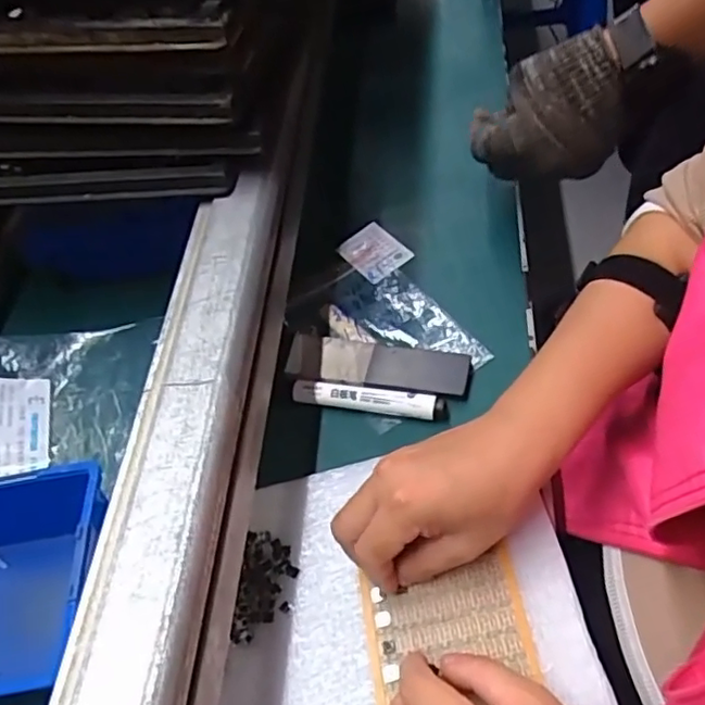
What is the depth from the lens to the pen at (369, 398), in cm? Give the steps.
Edges: (292, 389), (445, 411)
Real span across the view ≈ 10.4 cm
Span in pixels = sqrt((445 - 292)^2 + (411 - 389)^2) = 155 px
Focal length ≈ 640 px
Depth = focal length * real span / span in pixels = 640 * 10.4 / 155 = 42.9 cm
